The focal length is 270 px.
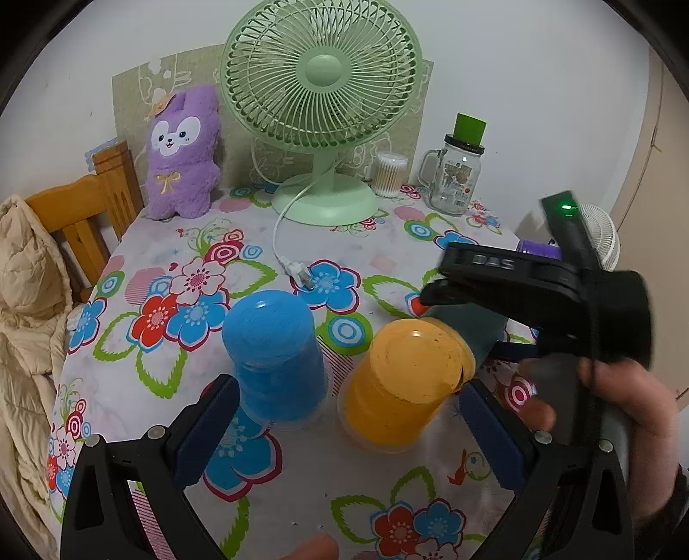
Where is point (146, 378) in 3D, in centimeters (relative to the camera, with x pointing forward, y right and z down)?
(18.0, -18.0, 6.9)

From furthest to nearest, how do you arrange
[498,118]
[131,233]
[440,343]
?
1. [498,118]
2. [131,233]
3. [440,343]

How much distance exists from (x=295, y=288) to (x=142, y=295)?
0.187 meters

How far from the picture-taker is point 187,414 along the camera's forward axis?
7.5 centimetres

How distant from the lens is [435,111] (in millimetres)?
416

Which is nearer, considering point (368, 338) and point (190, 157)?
point (368, 338)

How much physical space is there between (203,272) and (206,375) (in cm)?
13.5

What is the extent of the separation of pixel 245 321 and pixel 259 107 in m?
0.230

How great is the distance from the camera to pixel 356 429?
17.0 cm

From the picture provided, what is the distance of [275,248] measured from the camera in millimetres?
320

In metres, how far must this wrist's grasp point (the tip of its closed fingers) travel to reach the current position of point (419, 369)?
0.038

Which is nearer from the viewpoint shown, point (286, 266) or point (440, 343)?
point (440, 343)

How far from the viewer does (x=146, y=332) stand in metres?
0.212

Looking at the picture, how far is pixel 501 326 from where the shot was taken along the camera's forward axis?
0.225m

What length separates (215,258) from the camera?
296 mm

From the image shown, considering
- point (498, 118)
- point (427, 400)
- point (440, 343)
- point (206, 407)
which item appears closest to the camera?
point (206, 407)

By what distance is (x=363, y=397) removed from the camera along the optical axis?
14.6 centimetres

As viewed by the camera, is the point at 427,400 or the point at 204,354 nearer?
the point at 427,400

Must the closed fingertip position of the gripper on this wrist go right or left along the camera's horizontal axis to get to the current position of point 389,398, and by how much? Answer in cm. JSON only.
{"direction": "right", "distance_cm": 2.1}

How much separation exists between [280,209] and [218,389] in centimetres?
33.4

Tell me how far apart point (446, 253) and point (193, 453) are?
15.2 centimetres

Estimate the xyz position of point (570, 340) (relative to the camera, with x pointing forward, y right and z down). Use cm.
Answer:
(9.5, 11.0, 2.0)

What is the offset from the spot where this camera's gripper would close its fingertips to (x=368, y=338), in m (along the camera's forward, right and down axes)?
(0.110, 0.020, 0.000)

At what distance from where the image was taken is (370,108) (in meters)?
0.228

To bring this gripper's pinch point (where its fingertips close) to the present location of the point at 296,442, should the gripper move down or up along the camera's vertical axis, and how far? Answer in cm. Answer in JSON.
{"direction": "down", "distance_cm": 6.8}

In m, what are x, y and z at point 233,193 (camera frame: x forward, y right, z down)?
(0.422, -0.206, -0.196)

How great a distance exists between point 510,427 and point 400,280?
0.240 metres
